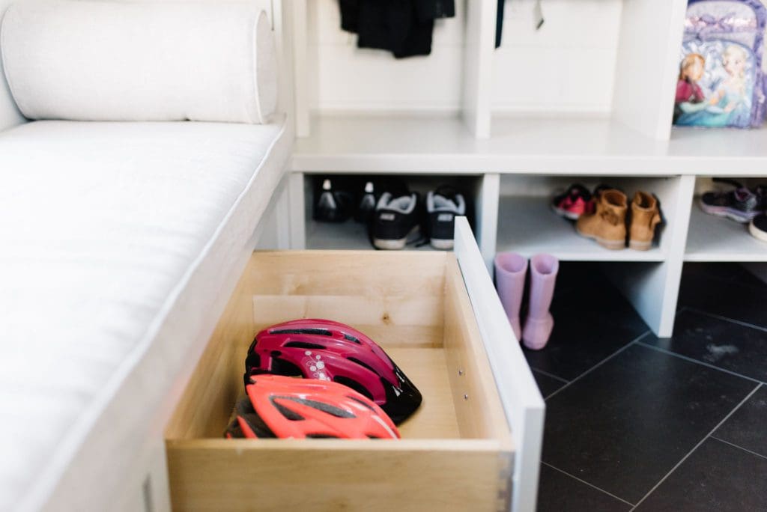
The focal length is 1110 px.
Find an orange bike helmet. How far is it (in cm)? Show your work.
Position in the image: (307, 411)
Edge pixels: (236, 406), (392, 423)
Size in pixels = √((392 - 236)² + (423 - 406)²) = 157 px
Real size ≈ 23.5 cm
Depth = focal length × real size / size in pixels = 1110 × 23.5 / 157 = 166.1 cm
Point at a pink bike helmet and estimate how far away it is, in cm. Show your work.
Position in the image: (333, 361)
Edge pixels: (255, 336), (419, 392)
Size in pixels = √((419 - 255)² + (392 - 336)²) = 173 px
Real size ≈ 28.5 cm
Depth = focal length × real size / size in pixels = 1110 × 28.5 / 173 = 182.9 cm
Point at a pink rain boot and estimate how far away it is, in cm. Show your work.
Position in the image: (540, 301)
Edge pixels: (535, 349), (545, 254)
Size in pixels = √((545 - 535)² + (349 - 254)²) = 96 px
Real size ≈ 20.4 cm
Depth = focal length × real size / size in pixels = 1110 × 20.4 / 96 = 235.9 cm
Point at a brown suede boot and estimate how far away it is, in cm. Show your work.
Position in the image: (643, 221)
Edge pixels: (640, 250), (646, 192)
Size in pixels = √((646 - 640)² + (250 - 192)²) = 58 px
Real size ≈ 12.4 cm
Depth = focal length × real size / size in pixels = 1110 × 12.4 / 58 = 237.3 cm
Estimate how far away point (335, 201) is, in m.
2.610
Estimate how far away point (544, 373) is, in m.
2.272
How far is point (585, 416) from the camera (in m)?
2.125
